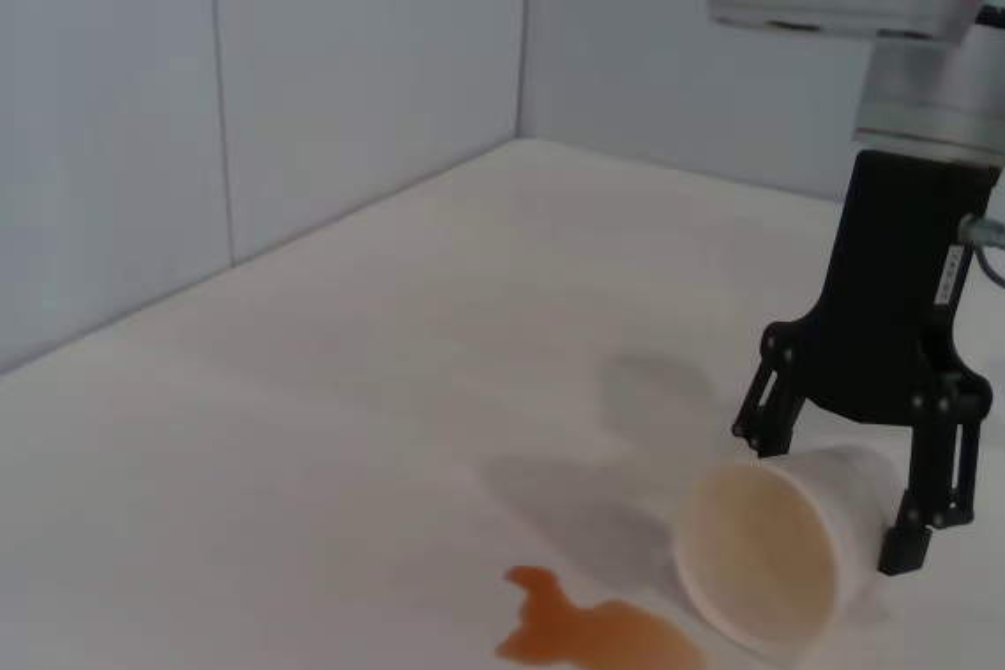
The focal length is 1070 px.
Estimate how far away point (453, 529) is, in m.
0.45
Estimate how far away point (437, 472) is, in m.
0.49
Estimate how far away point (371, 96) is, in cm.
73.2
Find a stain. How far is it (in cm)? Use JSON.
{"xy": [626, 646], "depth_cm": 40.1}
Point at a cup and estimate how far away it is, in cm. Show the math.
Location: (779, 538)
Edge pixels: (679, 514), (875, 568)
Apparent size = √((875 - 679)² + (568 - 514)²) = 203 px
Actual size ≈ 7.6 cm
Distance = focal length × actual size / apparent size = 1070 × 7.6 / 203 = 40.1 cm
